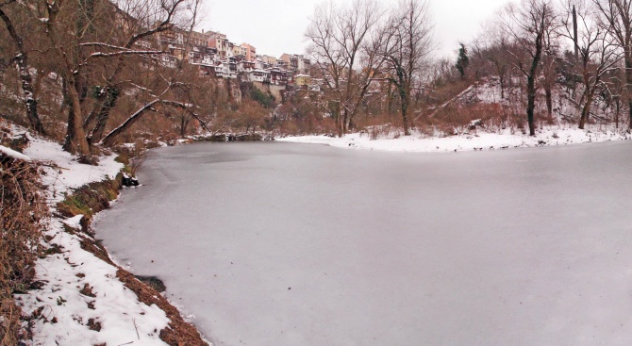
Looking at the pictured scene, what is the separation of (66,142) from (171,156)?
918 cm

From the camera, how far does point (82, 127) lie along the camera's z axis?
10.6 m

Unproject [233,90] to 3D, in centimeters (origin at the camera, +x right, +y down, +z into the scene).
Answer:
(-1633, -1624, 7200)

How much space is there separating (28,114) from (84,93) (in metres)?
1.61

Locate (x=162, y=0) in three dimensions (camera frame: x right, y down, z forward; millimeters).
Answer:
(-4959, -5585, 11773)

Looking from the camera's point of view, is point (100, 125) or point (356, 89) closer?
point (100, 125)

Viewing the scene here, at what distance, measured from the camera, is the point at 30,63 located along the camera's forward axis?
1054 cm

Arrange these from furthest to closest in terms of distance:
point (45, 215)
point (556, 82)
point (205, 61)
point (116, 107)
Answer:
point (205, 61), point (556, 82), point (116, 107), point (45, 215)

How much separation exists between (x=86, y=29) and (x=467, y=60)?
117ft

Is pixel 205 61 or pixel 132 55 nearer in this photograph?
pixel 132 55

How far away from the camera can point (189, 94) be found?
523 inches

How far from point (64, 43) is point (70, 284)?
8806 mm

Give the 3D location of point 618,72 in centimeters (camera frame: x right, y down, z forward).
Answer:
(1984, -662, 2388)

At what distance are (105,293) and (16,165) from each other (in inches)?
48.2

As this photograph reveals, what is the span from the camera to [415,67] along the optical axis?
2377 cm

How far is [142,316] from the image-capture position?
2.84 meters

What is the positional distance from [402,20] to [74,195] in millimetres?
21690

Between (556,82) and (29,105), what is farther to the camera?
(556,82)

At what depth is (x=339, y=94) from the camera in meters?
28.8

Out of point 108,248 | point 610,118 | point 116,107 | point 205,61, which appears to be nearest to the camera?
point 108,248

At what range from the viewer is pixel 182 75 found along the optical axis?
1312cm

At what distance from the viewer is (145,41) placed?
13406 mm

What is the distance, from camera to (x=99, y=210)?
7.10 m
